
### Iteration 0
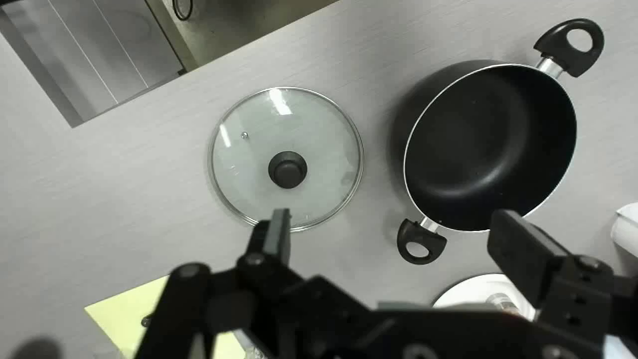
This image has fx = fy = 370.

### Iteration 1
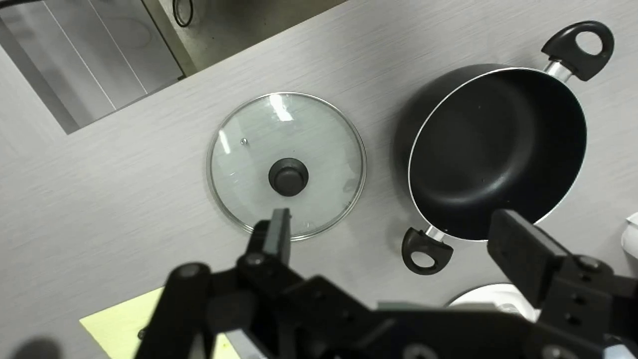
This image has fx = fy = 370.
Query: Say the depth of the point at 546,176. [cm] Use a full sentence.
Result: The estimated depth of the point at 546,176 from the camera is 55.2 cm.
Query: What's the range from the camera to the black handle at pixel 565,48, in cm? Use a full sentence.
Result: The black handle at pixel 565,48 sits 45.4 cm from the camera.
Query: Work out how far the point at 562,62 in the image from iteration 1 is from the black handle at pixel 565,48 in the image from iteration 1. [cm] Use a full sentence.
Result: The direct distance between the point at 562,62 in the image from iteration 1 and the black handle at pixel 565,48 in the image from iteration 1 works out to 1.8 cm.
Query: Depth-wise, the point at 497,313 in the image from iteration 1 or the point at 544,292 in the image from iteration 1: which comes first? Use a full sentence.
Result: In the comparison between the point at 497,313 in the image from iteration 1 and the point at 544,292 in the image from iteration 1, the closer to the camera is the point at 497,313 in the image from iteration 1.
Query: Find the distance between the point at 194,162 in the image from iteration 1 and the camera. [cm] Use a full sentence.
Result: Relative to the camera, the point at 194,162 in the image from iteration 1 sits at a depth of 56.7 cm.
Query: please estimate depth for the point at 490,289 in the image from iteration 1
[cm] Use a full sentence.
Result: From where the picture was taken, the point at 490,289 in the image from iteration 1 is about 69.0 cm away.
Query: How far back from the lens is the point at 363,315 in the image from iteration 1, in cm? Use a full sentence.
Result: The depth at the point at 363,315 in the image from iteration 1 is 8.7 cm.
